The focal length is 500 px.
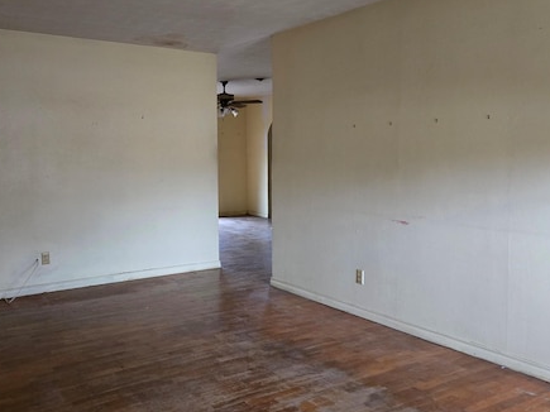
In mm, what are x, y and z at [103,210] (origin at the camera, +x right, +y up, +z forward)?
(-1712, -45, 4841)

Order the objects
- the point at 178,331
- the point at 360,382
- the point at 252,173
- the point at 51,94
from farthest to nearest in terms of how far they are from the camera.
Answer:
1. the point at 252,173
2. the point at 51,94
3. the point at 178,331
4. the point at 360,382

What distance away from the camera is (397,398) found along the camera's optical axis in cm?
278

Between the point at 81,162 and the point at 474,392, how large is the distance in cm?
374

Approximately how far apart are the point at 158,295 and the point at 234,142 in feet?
20.3

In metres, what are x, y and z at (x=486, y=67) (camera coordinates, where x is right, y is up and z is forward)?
(1.28, 0.85, 3.19)

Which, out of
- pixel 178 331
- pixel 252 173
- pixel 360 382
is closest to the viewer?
pixel 360 382

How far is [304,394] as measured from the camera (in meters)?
2.77

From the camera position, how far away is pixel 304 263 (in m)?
4.64

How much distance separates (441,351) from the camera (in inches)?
136

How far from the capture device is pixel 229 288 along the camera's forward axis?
4.85 metres

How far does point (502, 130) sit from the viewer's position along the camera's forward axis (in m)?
3.14

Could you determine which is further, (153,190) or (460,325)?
(153,190)

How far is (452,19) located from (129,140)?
3.13 meters

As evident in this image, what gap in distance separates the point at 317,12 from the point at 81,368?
3.08 meters

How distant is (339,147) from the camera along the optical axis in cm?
420

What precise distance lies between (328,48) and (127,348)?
9.29 ft

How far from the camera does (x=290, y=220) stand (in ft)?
15.6

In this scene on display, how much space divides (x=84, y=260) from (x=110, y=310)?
898mm

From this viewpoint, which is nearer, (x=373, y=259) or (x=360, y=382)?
(x=360, y=382)

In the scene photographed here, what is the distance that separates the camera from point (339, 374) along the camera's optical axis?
9.99 feet

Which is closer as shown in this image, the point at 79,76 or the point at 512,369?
the point at 512,369

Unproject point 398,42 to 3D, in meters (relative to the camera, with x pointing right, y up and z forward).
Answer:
(0.88, 1.18, 3.67)
